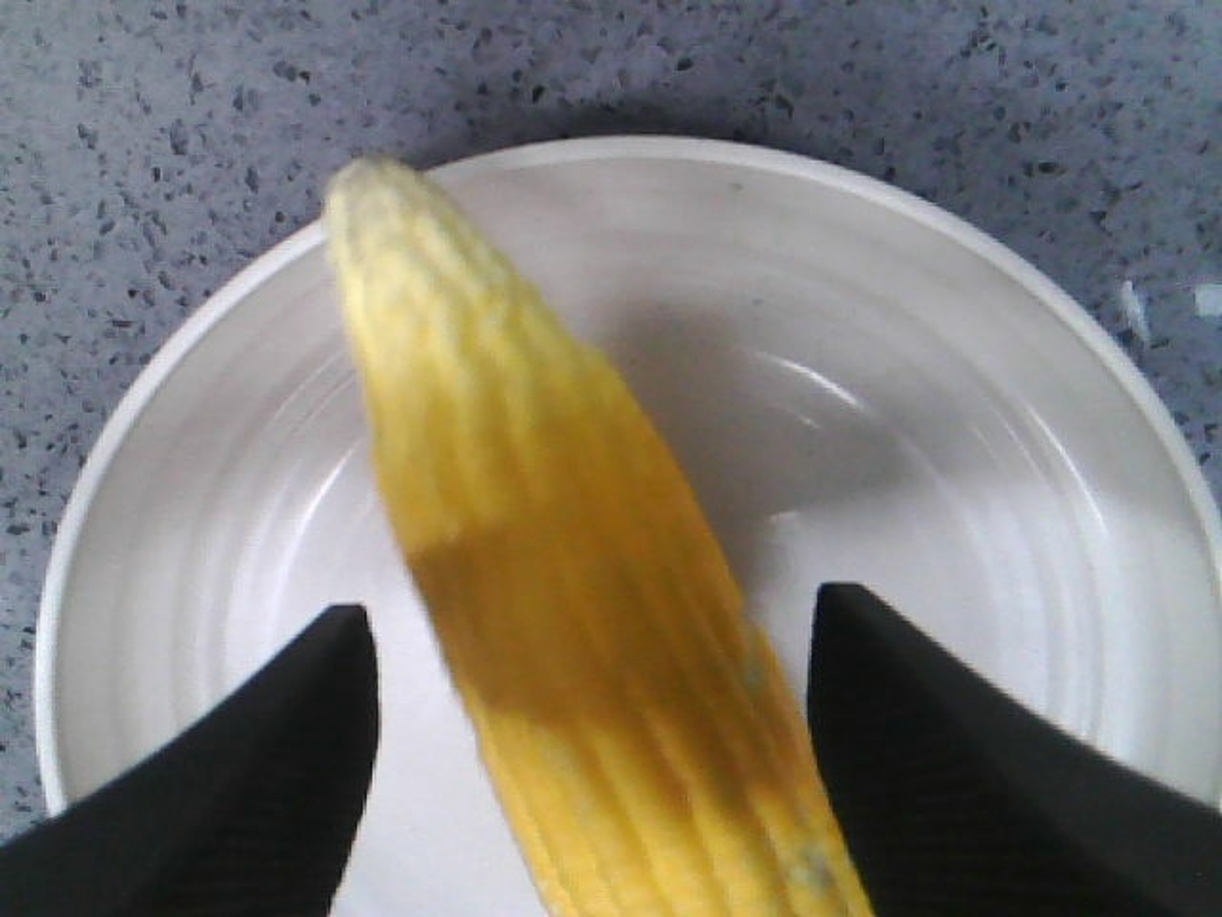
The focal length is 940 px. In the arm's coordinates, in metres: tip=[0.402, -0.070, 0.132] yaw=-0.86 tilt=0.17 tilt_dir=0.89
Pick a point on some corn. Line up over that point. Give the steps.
Corn: at (634, 711)
Spot straight below the gripper: (590, 653)
Gap right in the image ≈ 0.006 m
Gap up in the image ≈ -0.005 m
Image right, in the arm's axes = (cos(yaw), sin(yaw)) = (cos(-0.86), sin(-0.86)) = (0.652, -0.758)
Image up, in the arm's axes = (-sin(yaw), cos(yaw)) = (0.758, 0.652)
Move = gap right × image right + gap up × image up = 0.006 × (0.652, -0.758) + (-0.005) × (0.758, 0.652) = (0.000, -0.008) m
Target = tip + move = (0.402, -0.070) + (0.000, -0.008) = (0.402, -0.078) m
Distance to move = √(0.000² + (-0.008)²) = 0.008 m
Lined up already (within 0.02 m)? 0.008 < 0.02, so yes
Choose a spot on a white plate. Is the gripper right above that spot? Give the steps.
White plate: at (898, 415)
Spot straight below the gripper: (590, 653)
Gap right in the image ≈ 0.052 m
Gap up in the image ≈ 0.022 m
Image right, in the arm's axes = (cos(yaw), sin(yaw)) = (cos(-0.86), sin(-0.86)) = (0.652, -0.758)
Image up, in the arm's axes = (-sin(yaw), cos(yaw)) = (0.758, 0.652)
Move = gap right × image right + gap up × image up = 0.052 × (0.652, -0.758) + 0.022 × (0.758, 0.652) = (0.051, -0.025) m
Target = tip + move = (0.402, -0.070) + (0.051, -0.025) = (0.453, -0.095) m
Distance to move = √(0.051² + (-0.025)²) = 0.057 m
Lined up (within 0.02 m)? 0.057 ≥ 0.02, so no
